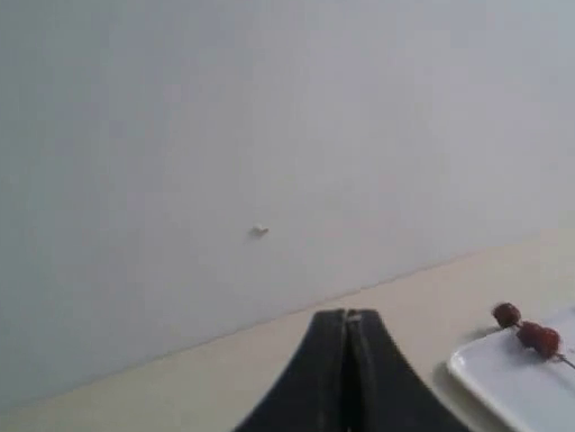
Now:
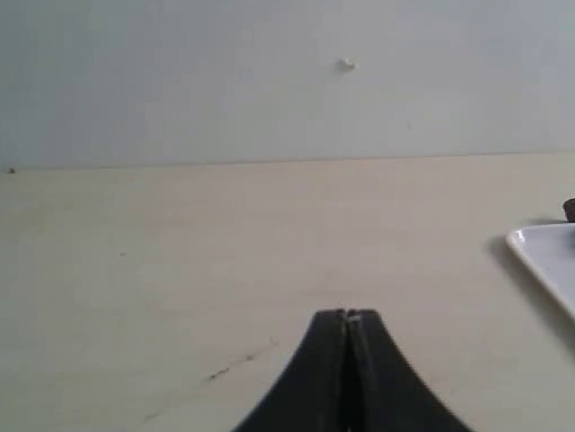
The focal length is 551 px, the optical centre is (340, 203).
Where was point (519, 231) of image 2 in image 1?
[457, 353]
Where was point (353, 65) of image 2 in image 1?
[266, 230]
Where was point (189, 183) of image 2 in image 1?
[126, 389]
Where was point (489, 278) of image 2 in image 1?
hidden
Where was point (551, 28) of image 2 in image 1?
[435, 150]
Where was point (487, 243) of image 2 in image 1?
[431, 373]
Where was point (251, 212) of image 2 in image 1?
[193, 405]
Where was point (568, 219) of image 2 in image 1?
[501, 326]
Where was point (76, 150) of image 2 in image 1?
[3, 385]
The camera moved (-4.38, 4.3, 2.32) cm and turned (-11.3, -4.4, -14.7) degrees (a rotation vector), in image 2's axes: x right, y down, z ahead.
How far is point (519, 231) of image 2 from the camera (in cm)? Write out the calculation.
In image 1: (457, 353)
Lens distortion: small
Corrected for the turn = (457, 353) rotated by (11.3, 4.4, 14.7) degrees = (469, 273)
Shift in x = 469 - 519 = -50 px
Pixels from centre = 469 - 340 = 129 px
Depth = (focal length * move right - pixels from centre * move ahead) / shift = (551 * (-4.38) - 129 * 2.32) / (-50) = (-2413.38 - 299.28) / (-50) = -2712.66 / (-50) = 54.3 cm
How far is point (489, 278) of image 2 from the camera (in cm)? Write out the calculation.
In image 1: hidden, so can't triangulate
Estimated depth ≈ 49.5 cm
